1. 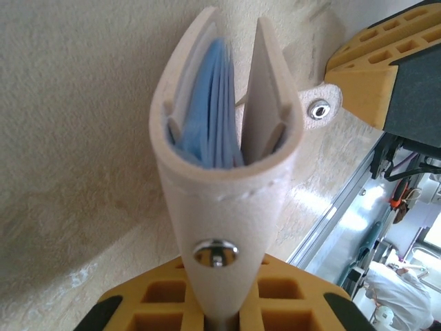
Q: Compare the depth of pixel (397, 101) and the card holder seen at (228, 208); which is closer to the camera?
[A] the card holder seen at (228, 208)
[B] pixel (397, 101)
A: A
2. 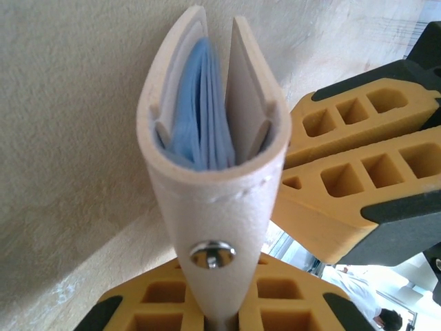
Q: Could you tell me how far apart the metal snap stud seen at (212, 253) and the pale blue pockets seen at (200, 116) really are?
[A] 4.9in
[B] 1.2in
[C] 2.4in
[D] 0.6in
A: B
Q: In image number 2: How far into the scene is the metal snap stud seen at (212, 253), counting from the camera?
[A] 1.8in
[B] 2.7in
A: A
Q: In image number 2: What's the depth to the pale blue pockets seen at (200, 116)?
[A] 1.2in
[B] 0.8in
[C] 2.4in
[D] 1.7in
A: C
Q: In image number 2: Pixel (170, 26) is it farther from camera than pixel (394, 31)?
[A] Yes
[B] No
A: B
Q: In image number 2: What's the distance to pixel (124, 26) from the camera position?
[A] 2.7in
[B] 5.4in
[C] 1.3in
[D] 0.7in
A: A
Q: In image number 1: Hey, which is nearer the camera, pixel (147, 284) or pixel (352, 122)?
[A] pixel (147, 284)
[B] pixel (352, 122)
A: A
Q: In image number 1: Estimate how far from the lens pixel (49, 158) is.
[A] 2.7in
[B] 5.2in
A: A
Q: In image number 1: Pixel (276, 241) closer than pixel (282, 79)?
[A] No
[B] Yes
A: A
